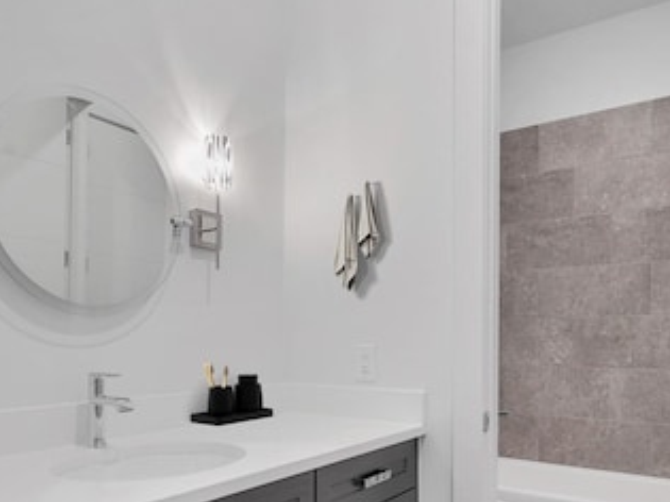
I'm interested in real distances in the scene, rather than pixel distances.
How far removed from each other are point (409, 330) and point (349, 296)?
265mm

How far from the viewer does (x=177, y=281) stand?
5.74 ft

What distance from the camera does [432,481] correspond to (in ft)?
5.00

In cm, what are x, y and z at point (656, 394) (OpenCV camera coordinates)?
(172, 76, 258)

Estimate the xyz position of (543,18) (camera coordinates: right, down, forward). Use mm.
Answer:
(1201, -1290, 3108)

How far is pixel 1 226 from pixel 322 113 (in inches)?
41.8

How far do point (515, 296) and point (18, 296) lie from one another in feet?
8.57

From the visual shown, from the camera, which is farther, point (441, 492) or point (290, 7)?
point (290, 7)

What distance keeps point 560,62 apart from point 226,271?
2.47 m

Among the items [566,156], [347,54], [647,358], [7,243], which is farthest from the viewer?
[566,156]

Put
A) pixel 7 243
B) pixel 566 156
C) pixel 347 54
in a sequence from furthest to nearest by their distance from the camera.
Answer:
pixel 566 156, pixel 347 54, pixel 7 243

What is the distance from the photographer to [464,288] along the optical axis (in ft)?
5.02

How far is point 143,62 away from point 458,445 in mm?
1459

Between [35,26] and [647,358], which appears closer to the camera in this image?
[35,26]

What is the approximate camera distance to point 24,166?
1449 mm

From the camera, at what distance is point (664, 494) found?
2410 millimetres

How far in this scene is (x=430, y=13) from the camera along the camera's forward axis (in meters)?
1.76

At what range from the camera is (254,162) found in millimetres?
2018

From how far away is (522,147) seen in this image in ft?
10.9

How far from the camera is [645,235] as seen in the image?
275 centimetres

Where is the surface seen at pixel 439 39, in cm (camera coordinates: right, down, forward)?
(34, -64, 173)

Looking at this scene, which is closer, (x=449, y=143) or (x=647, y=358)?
(x=449, y=143)

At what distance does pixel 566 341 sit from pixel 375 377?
175cm
